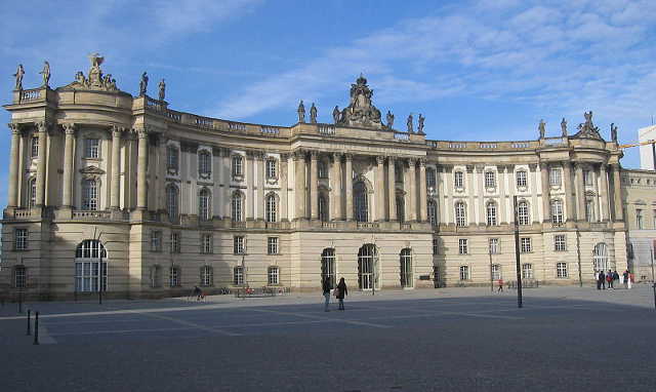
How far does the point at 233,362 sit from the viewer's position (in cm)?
1714

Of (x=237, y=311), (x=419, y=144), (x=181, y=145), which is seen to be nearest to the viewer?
(x=237, y=311)

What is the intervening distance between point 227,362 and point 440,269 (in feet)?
213

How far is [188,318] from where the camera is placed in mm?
34344

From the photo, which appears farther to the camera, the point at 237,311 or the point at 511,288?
the point at 511,288

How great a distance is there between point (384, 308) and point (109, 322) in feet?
54.7

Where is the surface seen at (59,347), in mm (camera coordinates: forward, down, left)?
(20859, 4711, 8353)

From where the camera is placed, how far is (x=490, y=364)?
1606 centimetres

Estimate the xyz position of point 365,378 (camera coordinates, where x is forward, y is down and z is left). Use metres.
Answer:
(14.54, 3.95, -0.81)

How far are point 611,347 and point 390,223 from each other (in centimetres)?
5509

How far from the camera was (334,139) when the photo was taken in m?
72.1

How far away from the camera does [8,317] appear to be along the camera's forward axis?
3603cm

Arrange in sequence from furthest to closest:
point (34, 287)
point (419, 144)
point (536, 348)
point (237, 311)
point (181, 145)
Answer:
point (419, 144) > point (181, 145) > point (34, 287) > point (237, 311) > point (536, 348)

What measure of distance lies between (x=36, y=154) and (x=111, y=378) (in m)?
48.0

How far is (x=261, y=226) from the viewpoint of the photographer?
69812mm

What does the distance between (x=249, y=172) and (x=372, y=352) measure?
5266 centimetres

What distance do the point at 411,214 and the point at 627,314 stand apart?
4405 centimetres

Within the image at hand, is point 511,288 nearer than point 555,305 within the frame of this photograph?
No

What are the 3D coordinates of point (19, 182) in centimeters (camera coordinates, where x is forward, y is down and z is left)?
(5681, -117, 2614)

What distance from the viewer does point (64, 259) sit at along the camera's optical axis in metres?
55.1

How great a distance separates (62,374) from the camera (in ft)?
50.3

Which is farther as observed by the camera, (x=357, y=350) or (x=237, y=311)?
(x=237, y=311)

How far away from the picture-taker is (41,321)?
3228 centimetres
